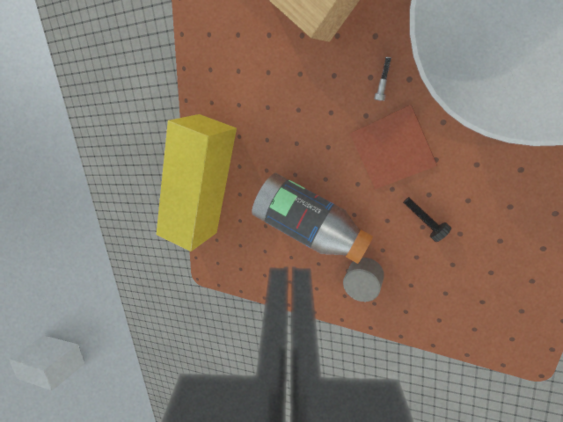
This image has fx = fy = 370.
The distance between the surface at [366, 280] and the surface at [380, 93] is 174 mm.
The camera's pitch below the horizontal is 59°.
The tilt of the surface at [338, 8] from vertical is 0°.
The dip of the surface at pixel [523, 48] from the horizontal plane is 0°.
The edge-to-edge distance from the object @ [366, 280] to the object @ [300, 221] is 7 mm.
